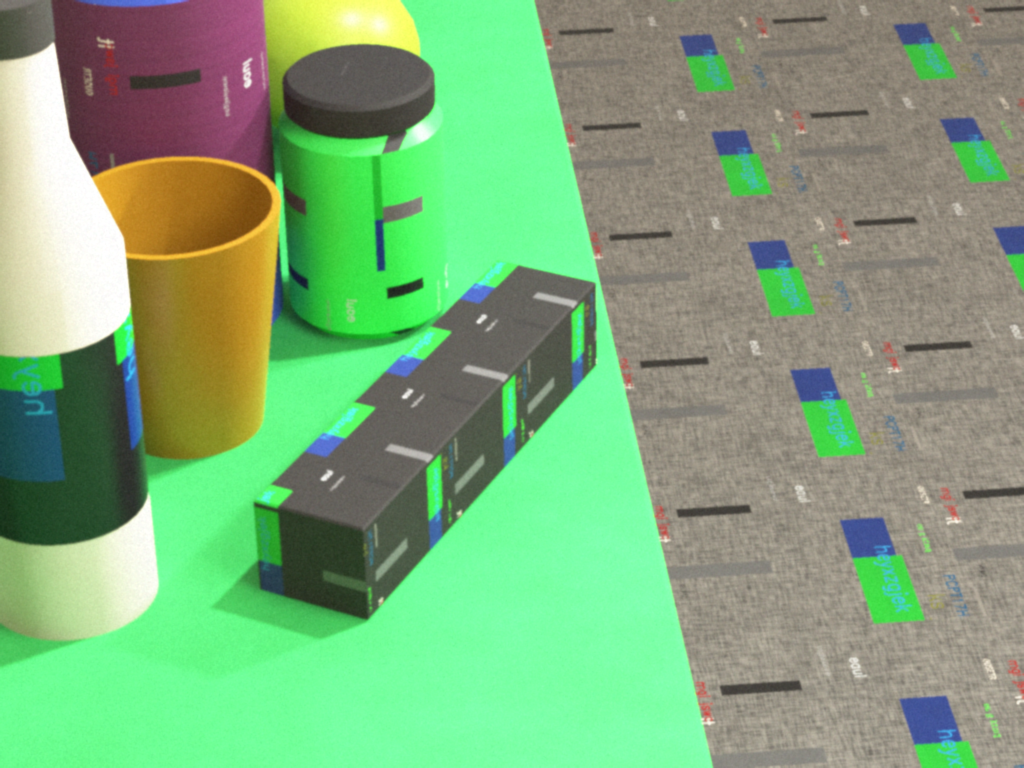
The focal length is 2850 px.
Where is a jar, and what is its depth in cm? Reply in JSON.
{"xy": [364, 190], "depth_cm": 112.3}
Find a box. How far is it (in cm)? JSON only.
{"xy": [425, 440], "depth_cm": 102.6}
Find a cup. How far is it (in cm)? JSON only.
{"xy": [197, 296], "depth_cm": 104.4}
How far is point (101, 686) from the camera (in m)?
0.970
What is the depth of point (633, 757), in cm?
93.2
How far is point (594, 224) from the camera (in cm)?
301.6
